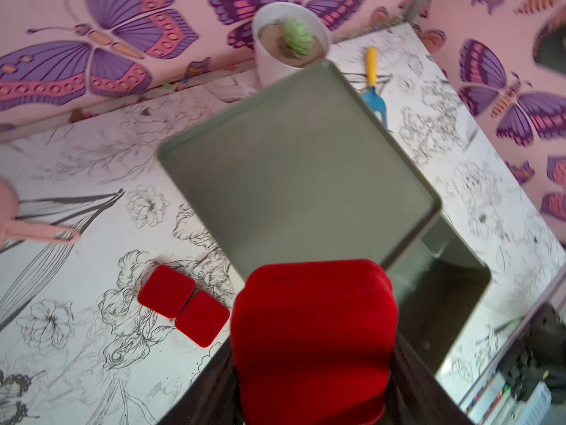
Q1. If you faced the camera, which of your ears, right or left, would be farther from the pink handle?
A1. Left

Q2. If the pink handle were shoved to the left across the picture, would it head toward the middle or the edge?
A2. The edge

